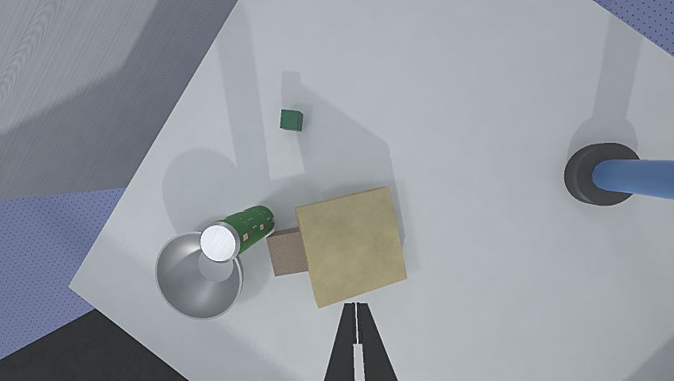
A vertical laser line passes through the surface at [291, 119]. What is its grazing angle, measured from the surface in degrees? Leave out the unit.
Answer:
90
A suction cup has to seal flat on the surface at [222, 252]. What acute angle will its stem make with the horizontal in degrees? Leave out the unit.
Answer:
90
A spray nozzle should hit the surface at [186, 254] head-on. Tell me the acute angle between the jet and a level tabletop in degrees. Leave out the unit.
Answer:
45
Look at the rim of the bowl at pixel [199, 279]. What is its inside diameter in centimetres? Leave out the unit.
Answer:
13.8
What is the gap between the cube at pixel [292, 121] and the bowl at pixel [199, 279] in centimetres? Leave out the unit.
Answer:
19.4
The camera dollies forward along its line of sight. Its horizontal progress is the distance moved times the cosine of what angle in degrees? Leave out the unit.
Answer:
82
